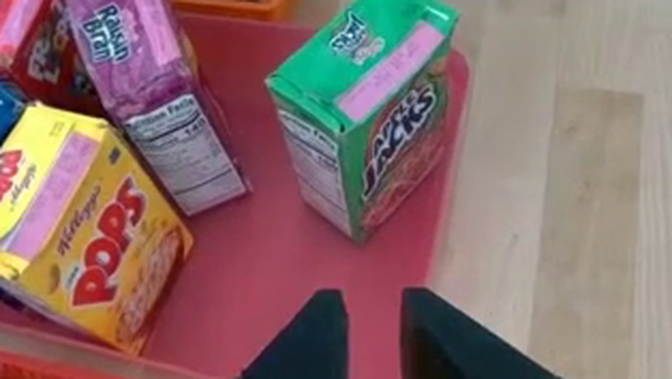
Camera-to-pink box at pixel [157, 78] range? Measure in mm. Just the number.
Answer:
283
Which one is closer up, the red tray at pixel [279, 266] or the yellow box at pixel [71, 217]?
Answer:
yellow box
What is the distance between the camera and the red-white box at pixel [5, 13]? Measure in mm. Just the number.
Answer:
306
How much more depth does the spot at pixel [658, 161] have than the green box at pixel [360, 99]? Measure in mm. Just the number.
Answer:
108
